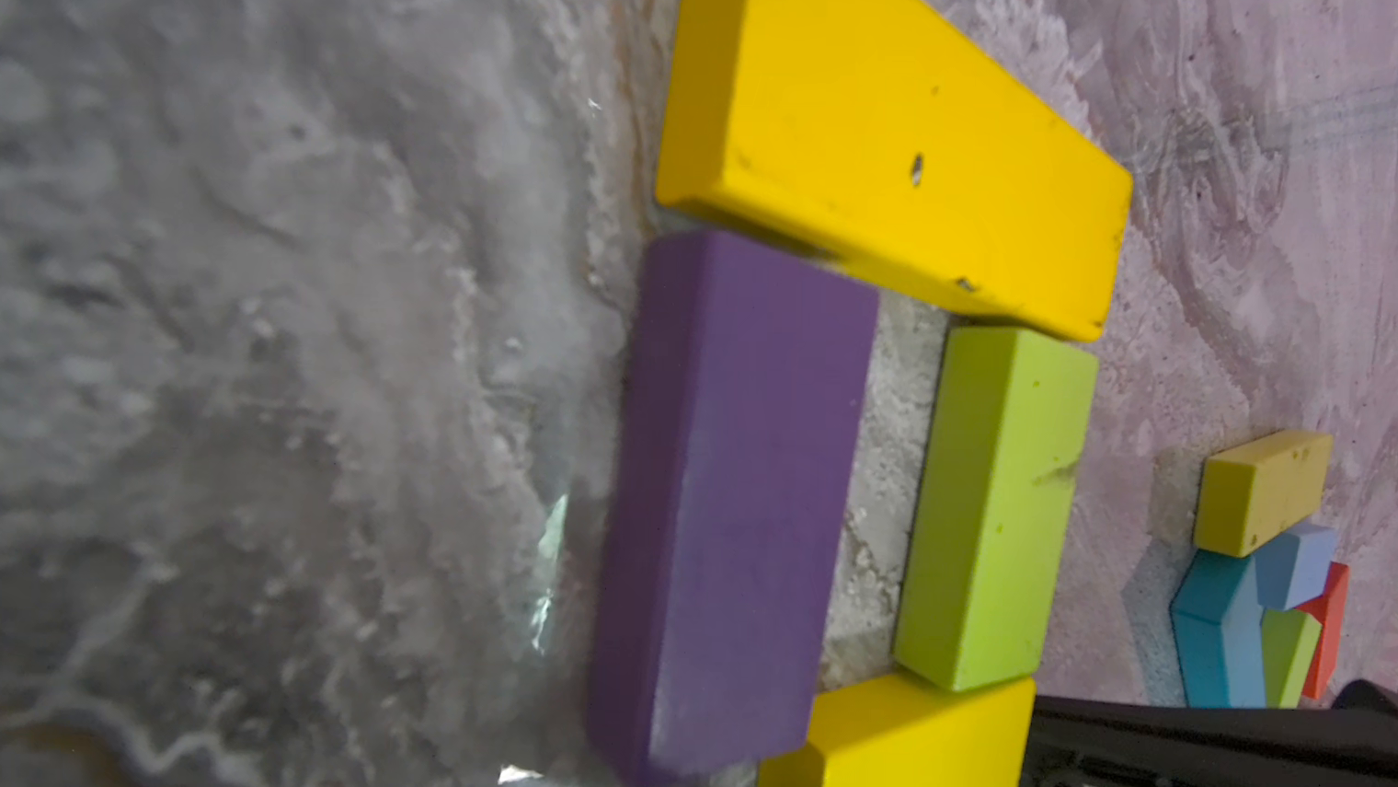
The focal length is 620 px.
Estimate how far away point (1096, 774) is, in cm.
12.6
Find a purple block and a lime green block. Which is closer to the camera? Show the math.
Purple block: pixel (752, 329), depth ~ 7.1 cm
Lime green block: pixel (1016, 383), depth ~ 10.4 cm
Depths: 7.1 < 10.4
Answer: purple block
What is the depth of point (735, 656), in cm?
7.7
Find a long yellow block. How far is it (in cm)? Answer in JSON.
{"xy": [1262, 479], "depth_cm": 19.8}
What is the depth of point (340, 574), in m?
0.064
